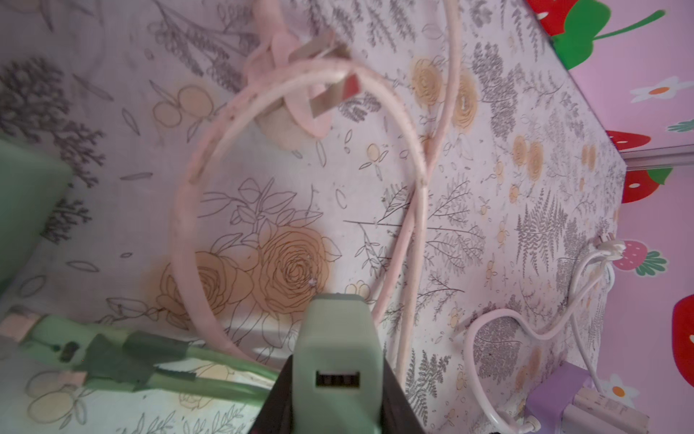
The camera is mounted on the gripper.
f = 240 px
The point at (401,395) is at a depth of 68 millimetres.
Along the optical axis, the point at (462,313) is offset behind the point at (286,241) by 92 millimetres.
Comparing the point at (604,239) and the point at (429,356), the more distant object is the point at (604,239).
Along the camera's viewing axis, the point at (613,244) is 409 millimetres out.
